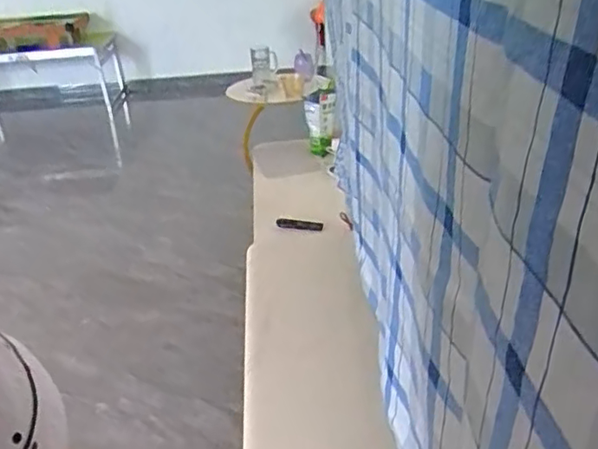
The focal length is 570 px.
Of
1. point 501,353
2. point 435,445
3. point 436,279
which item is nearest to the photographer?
point 501,353

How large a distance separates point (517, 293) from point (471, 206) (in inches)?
4.75

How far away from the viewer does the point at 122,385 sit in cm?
178.0

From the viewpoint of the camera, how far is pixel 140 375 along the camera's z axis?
5.920ft

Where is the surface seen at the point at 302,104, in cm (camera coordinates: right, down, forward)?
(1.6, -47.8, 227.5)

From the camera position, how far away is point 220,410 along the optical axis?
5.443 feet

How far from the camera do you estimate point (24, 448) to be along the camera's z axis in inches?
10.87

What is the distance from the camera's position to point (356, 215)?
1055mm

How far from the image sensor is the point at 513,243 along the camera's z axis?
11.92 inches

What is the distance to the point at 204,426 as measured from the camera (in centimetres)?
158.6

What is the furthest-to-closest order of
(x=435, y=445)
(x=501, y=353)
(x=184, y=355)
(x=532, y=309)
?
(x=184, y=355) > (x=435, y=445) > (x=501, y=353) > (x=532, y=309)

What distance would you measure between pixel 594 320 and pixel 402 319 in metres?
0.447

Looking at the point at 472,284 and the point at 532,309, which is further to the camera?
the point at 472,284

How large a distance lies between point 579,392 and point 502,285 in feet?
0.301

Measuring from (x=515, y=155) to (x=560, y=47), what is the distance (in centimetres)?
5.9

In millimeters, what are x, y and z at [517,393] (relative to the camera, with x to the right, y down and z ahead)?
(119, 92, 311)

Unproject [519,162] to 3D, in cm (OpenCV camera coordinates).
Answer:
(11.2, -3.1, 29.0)

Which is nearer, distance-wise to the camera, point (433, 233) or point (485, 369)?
point (485, 369)

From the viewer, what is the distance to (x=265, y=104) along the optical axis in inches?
102.62

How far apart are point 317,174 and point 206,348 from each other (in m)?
0.708

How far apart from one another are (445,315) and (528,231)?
0.207 meters

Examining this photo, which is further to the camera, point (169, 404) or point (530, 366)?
point (169, 404)

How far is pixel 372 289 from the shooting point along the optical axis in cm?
102.6
